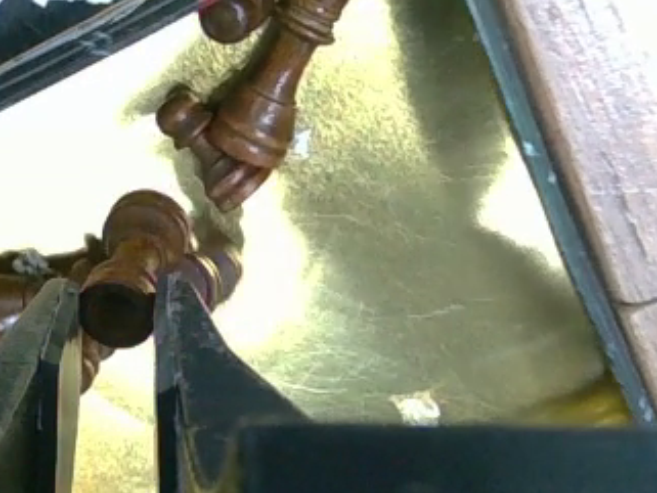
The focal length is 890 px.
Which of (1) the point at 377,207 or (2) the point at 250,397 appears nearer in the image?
(2) the point at 250,397

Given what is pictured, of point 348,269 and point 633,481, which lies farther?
point 348,269

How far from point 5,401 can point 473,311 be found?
0.148 metres

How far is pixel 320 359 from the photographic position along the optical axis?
0.228 metres

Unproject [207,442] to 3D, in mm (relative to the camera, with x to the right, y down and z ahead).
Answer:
(-11, 18, 80)

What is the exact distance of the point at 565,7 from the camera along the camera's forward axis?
16.8cm

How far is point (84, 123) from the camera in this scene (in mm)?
201

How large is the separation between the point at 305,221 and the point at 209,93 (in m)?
0.038

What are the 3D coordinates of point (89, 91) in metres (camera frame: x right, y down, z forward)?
(-0.055, -0.036, 0.198)

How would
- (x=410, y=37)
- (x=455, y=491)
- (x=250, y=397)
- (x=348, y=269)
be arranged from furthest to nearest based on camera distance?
(x=348, y=269)
(x=410, y=37)
(x=250, y=397)
(x=455, y=491)

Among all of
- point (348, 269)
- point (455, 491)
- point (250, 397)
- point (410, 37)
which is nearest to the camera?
point (455, 491)

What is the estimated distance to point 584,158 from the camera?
0.181 meters

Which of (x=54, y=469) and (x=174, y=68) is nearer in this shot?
(x=54, y=469)

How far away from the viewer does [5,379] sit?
0.312ft

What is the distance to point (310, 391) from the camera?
0.762 ft

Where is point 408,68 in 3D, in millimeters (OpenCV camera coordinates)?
(16, -38, 195)

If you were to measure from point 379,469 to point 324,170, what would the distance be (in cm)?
17.2

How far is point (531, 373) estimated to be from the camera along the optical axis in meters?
0.228

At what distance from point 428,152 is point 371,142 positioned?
0.013m

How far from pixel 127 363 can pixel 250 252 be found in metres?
0.047

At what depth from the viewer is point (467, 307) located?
0.220 m

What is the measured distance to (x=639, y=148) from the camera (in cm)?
17.9

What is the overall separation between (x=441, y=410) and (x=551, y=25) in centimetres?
10.4
